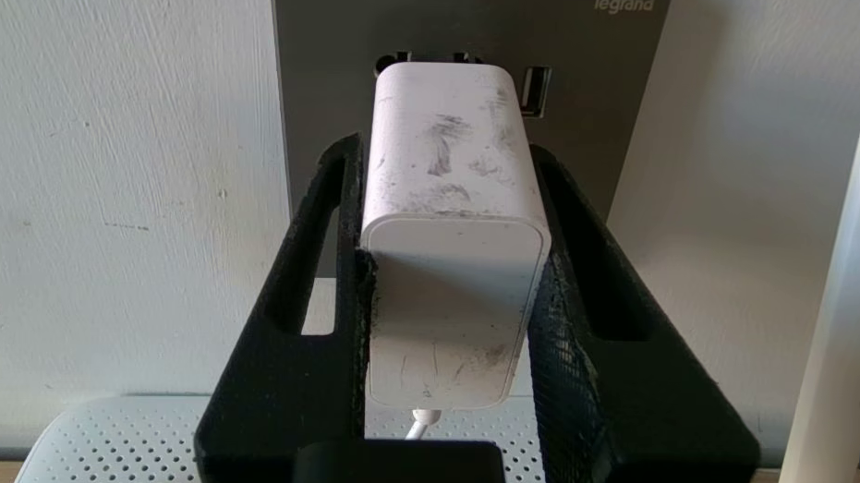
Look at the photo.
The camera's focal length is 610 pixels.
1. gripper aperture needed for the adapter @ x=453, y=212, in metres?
0.03 metres.
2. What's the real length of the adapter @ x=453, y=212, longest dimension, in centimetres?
7 centimetres.
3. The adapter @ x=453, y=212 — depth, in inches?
4 inches.
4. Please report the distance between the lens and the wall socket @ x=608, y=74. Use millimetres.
141 millimetres.
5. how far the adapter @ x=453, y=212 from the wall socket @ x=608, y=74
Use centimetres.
7 centimetres.
